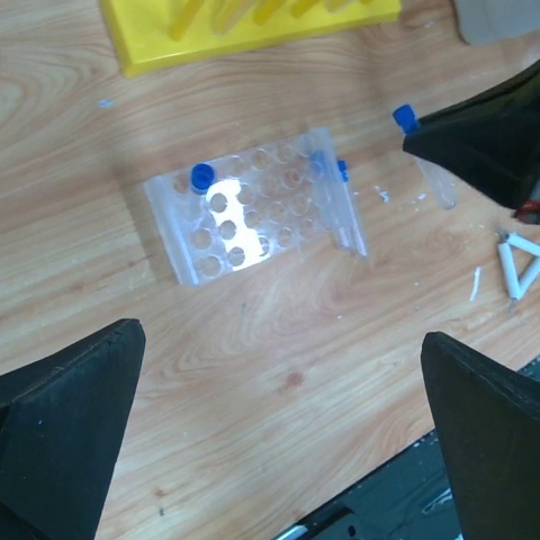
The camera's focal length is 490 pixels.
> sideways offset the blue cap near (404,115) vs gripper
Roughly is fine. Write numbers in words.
seventy-five millimetres to the right
